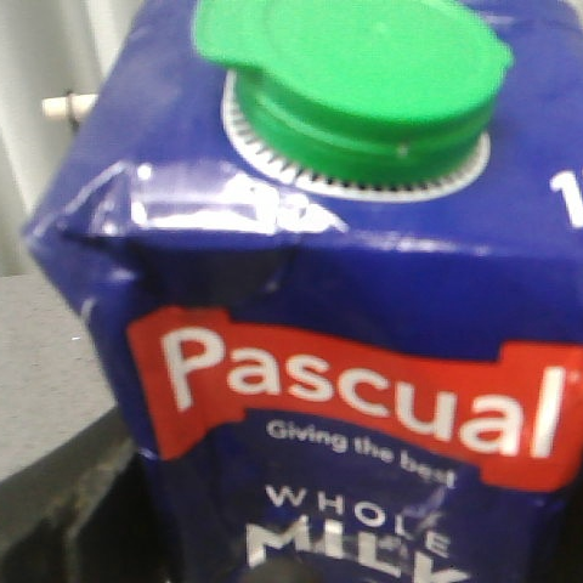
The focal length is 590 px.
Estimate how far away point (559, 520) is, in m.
0.075
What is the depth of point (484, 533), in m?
0.075
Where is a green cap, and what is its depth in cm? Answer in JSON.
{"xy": [372, 91], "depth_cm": 5.2}
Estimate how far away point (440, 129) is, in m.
0.052
